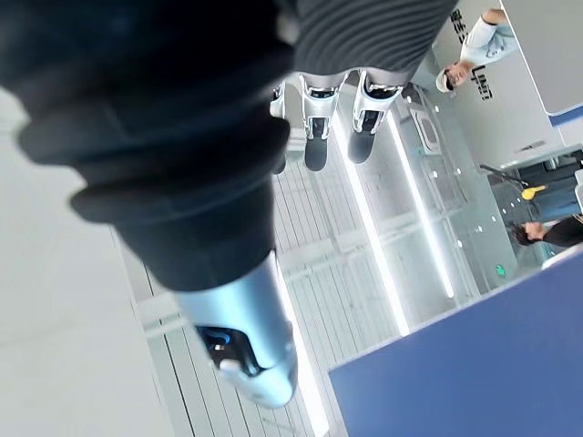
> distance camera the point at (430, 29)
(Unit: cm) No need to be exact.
The depth is 8 centimeters.
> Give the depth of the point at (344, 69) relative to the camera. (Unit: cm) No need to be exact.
10 centimeters, roughly.
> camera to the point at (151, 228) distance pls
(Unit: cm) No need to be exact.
The point at (151, 228) sits about 6 centimeters away.
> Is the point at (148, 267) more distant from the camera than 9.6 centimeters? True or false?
false
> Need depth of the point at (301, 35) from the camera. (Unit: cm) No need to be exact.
Looks like 8 centimeters.
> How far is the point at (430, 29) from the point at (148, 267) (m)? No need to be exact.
Roughly 0.11 meters in a straight line.
